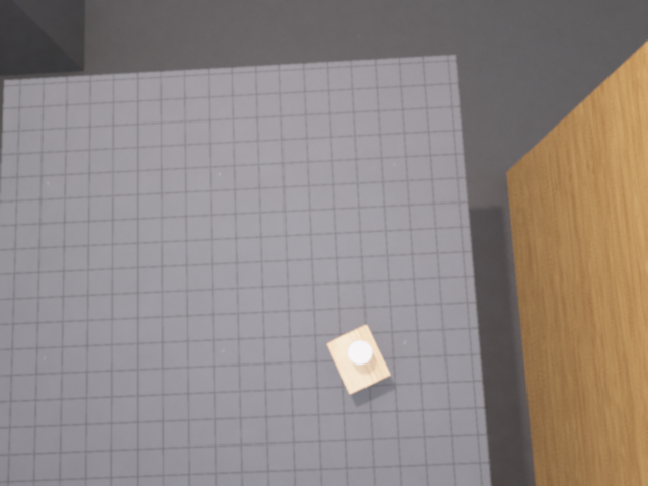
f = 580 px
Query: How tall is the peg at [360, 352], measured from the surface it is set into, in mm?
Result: 33 mm
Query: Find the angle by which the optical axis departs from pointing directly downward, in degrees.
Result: 8 deg
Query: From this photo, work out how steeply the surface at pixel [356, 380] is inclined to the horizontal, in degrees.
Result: 0 deg
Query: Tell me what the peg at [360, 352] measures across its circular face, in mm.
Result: 32 mm
